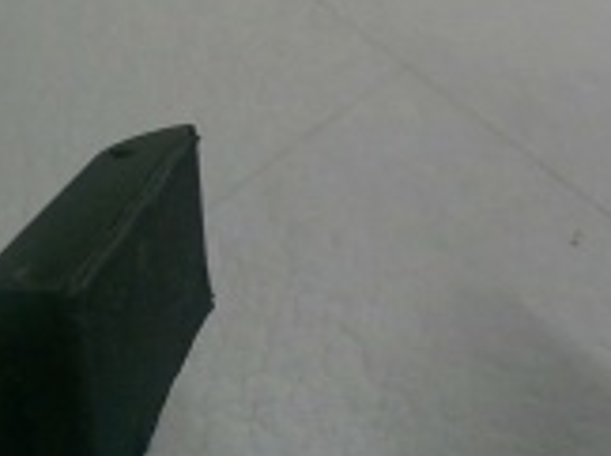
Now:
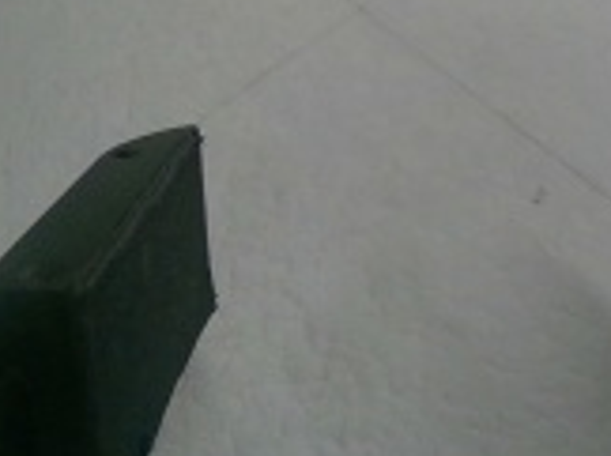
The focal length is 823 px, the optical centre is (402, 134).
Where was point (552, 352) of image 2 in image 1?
[591, 383]
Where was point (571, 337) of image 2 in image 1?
[609, 370]
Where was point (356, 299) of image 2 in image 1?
[408, 334]
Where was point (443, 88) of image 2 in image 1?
[484, 138]
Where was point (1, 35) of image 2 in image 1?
[80, 93]
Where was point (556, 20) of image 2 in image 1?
[588, 74]
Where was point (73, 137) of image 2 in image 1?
hidden
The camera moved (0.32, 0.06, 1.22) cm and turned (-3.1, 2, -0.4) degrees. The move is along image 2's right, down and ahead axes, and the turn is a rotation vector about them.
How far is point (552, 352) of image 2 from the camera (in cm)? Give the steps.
Match in image 1: (591, 383)
Lens distortion: small
Without the rotation = (591, 383) rotated by (3.1, -2, 0.4) degrees = (557, 335)
Shift in y = 335 - 352 = -17 px
Pixels from centre = 335 - 134 = 201 px
Depth = (focal length * move down - pixels from centre * move ahead) / shift = (823 * 0.06 - 201 * 1.22) / (-17) = (49.38 - 245.22) / (-17) = -195.84 / (-17) = 11.5 cm
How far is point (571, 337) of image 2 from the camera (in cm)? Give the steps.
Match in image 1: (609, 370)
Lens distortion: small
Without the rotation = (609, 370) rotated by (3.1, -2, 0.4) degrees = (575, 322)
Shift in y = 322 - 337 = -15 px
Pixels from centre = 322 - 134 = 188 px
Depth = (focal length * move down - pixels from centre * move ahead) / shift = (823 * 0.06 - 188 * 1.22) / (-15) = (49.38 - 229.36) / (-15) = -179.98 / (-15) = 12.0 cm
